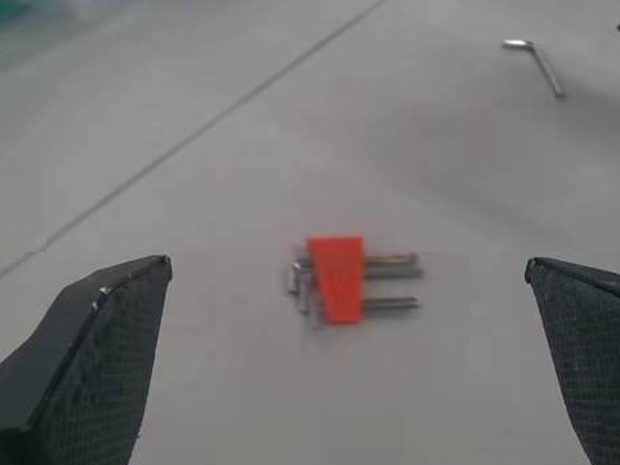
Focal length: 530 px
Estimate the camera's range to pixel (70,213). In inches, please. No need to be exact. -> 11
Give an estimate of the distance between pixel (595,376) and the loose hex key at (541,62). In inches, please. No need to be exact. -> 15
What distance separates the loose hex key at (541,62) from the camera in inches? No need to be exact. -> 16
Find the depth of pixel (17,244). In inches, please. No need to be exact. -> 11
